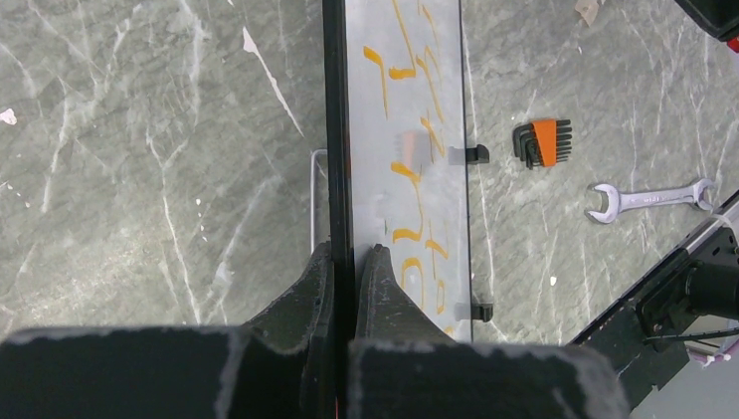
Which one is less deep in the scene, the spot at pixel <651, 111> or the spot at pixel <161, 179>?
The spot at pixel <161, 179>

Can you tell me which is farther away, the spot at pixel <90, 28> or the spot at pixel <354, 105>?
The spot at pixel <90, 28>

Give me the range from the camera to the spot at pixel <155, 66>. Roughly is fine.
33 centimeters

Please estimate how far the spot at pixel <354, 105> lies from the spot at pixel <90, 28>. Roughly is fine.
29 centimeters

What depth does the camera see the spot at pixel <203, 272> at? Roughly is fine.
34 centimeters

